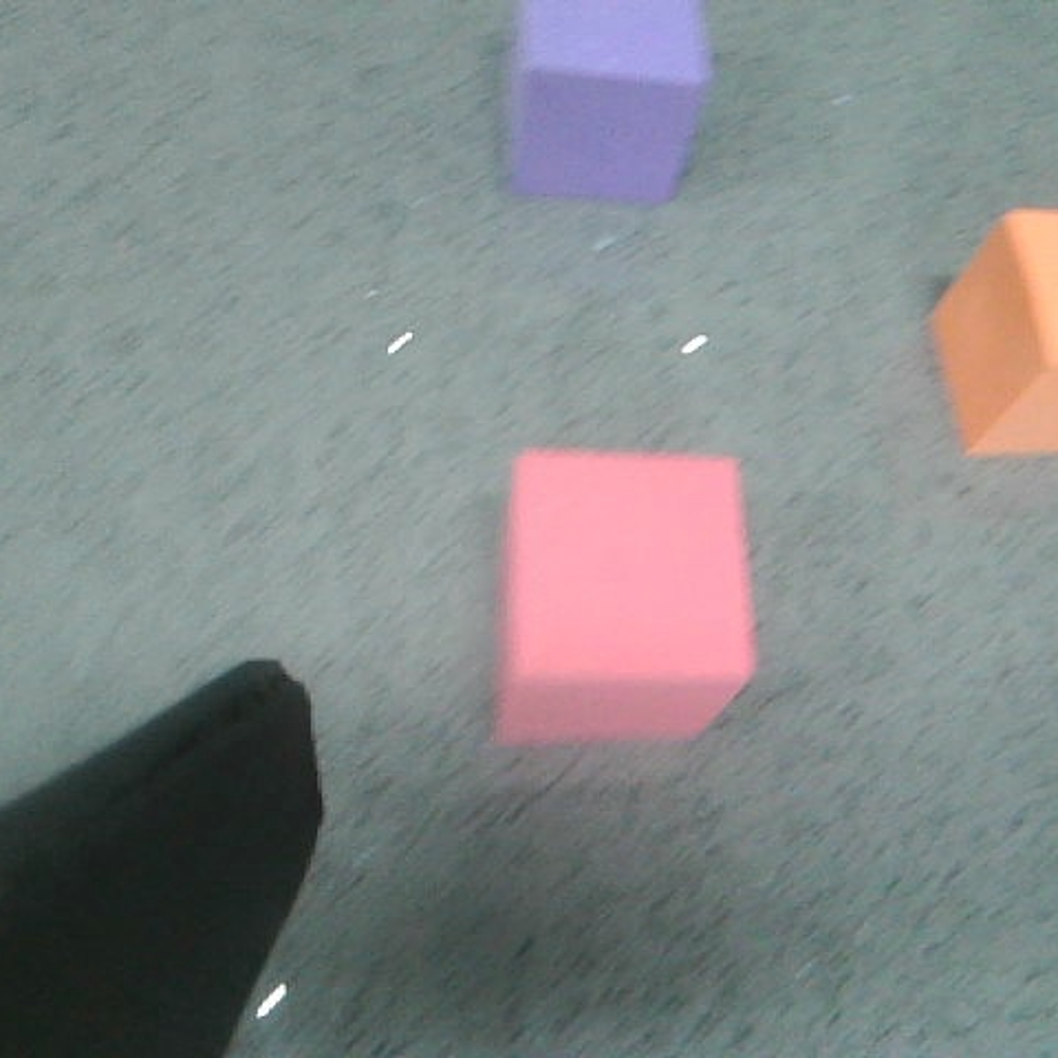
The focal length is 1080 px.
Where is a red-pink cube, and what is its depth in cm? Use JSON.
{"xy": [627, 594], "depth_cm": 27.0}
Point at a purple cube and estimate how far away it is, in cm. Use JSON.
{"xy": [611, 76], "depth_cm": 35.5}
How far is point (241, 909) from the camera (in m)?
0.09
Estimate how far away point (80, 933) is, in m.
0.07
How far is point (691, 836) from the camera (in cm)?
30.6
